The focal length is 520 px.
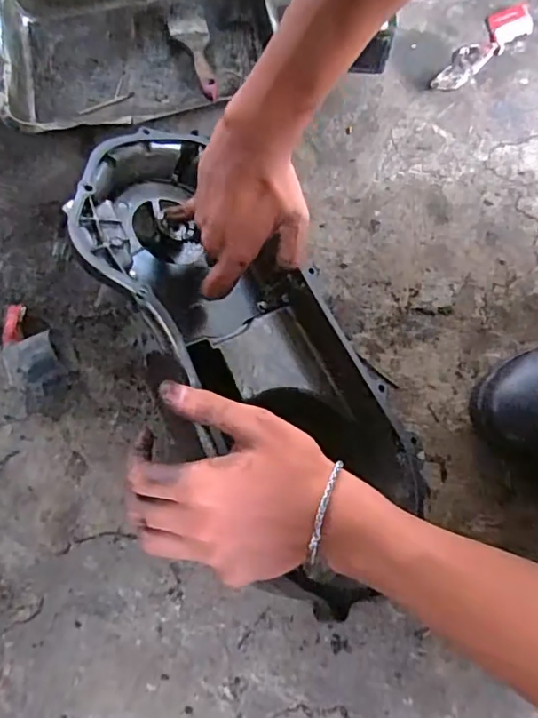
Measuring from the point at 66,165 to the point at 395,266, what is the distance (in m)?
0.355

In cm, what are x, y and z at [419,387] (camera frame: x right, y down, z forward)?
(14.6, 2.2, 51.8)

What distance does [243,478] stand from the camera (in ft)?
1.032

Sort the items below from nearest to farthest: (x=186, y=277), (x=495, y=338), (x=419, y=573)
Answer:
(x=419, y=573) → (x=186, y=277) → (x=495, y=338)

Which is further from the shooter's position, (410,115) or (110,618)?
(410,115)

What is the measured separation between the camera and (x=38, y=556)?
0.497 meters

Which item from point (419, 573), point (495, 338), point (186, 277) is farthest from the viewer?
point (495, 338)

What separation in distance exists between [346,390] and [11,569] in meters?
0.337

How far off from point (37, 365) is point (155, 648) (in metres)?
0.263

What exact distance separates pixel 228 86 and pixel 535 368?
0.430 m

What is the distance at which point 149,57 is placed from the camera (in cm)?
55.8

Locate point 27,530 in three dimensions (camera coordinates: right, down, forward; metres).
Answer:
(-0.218, 0.148, 0.500)

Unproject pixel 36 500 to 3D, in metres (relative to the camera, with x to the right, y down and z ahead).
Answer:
(-0.213, 0.124, 0.504)

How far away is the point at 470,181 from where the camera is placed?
0.544 metres

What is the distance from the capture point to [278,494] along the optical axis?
31.5cm

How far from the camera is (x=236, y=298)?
0.484m

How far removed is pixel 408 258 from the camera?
1.753 feet

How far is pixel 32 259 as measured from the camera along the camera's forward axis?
527 mm

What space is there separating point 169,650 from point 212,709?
2.24 inches

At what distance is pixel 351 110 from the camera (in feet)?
1.826

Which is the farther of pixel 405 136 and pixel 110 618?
pixel 405 136

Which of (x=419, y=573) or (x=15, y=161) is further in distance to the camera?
(x=15, y=161)

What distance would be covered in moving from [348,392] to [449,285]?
16.2 centimetres
